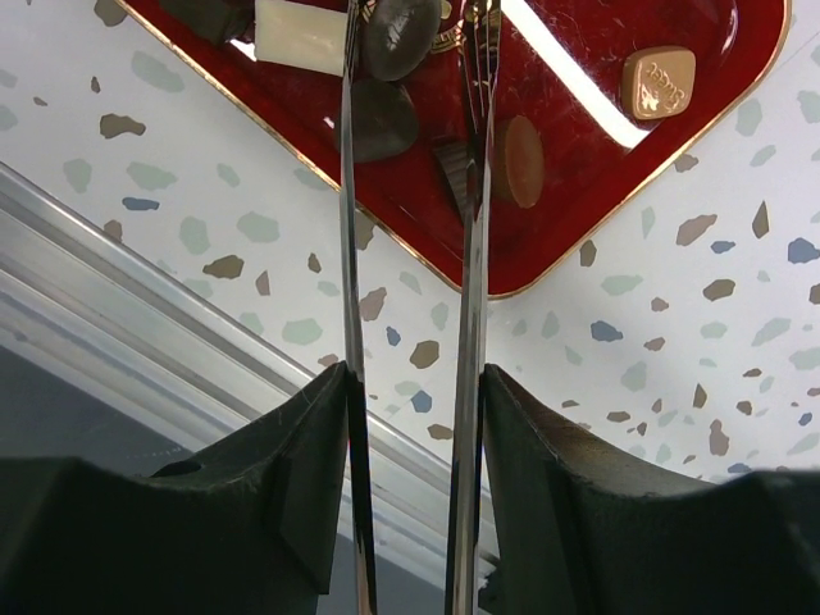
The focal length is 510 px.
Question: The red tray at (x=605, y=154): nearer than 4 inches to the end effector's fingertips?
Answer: No.

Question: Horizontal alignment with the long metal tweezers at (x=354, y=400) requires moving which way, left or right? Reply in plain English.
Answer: With the gripper as reference, the long metal tweezers at (x=354, y=400) sits to the left.

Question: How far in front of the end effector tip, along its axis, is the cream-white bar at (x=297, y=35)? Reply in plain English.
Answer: The along-axis distance from the fingertips to the cream-white bar at (x=297, y=35) works out to 4 inches.

